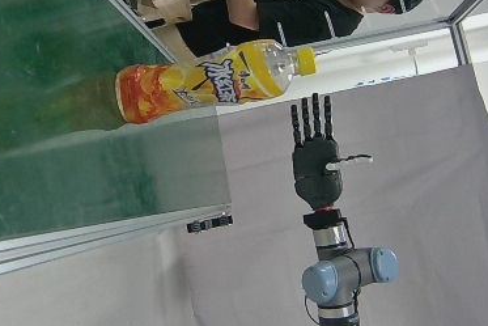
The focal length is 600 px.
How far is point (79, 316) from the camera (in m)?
0.955
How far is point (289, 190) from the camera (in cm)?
175.8
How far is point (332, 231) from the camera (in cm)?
137.9
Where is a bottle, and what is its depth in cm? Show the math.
Pixel: (250, 71)
Endpoints: (211, 54), (221, 104)
Span in pixels = √((221 - 211)² + (104 - 54)²) = 51 px
True span ≈ 5.9 cm
Depth = focal length × true span / span in pixels = 600 × 5.9 / 51 = 69.4 cm
